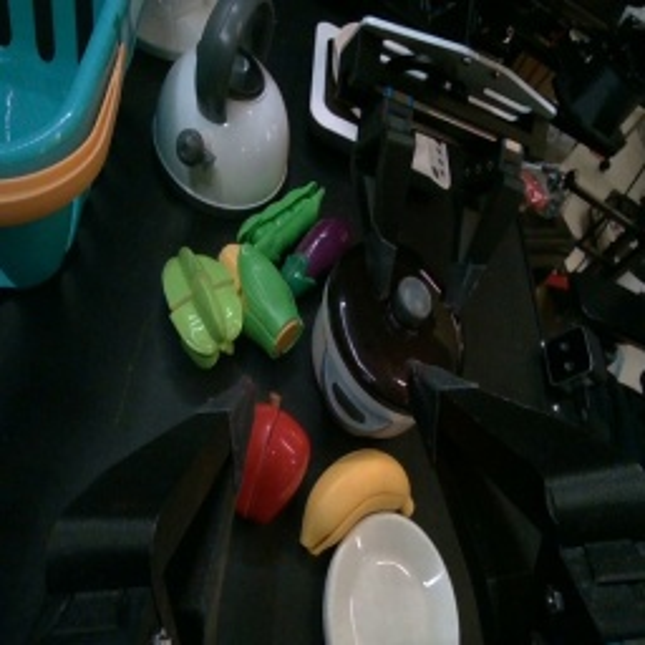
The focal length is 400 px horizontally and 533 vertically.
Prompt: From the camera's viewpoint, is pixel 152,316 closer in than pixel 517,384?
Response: Yes.

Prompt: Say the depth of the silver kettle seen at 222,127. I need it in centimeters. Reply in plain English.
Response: The range from the camera to the silver kettle seen at 222,127 is 29.0 cm.

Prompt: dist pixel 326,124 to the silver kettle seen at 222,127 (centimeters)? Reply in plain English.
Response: The distance separating pixel 326,124 and the silver kettle seen at 222,127 is roughly 13.4 cm.

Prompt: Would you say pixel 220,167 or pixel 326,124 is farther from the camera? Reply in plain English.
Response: Ranking pixel 220,167 and pixel 326,124 by depth, the farther comes out as pixel 326,124.

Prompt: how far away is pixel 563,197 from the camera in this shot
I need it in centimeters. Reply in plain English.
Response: From the lens, pixel 563,197 is about 87.9 cm away.

